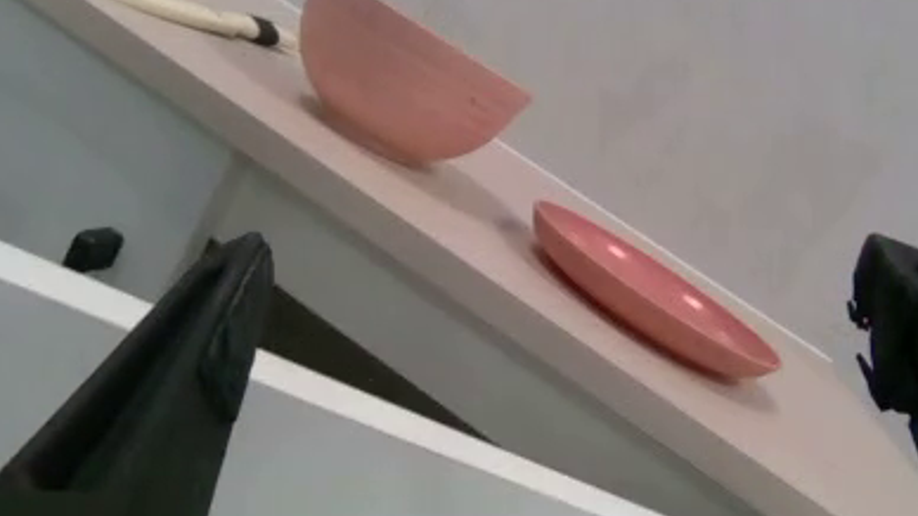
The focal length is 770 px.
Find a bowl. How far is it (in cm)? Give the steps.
Position in the image: (417, 100)
Opposite edges: (301, 28), (483, 143)
Size in the image = sqrt((483 - 301)^2 + (143 - 28)^2) = 215 px
Real size ≈ 11.9 cm
Distance from the camera = focal length * real size / size in the image = 770 * 11.9 / 215 = 42.6 cm
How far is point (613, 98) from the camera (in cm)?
88.3
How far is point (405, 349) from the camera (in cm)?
34.0
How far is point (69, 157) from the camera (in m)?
0.387
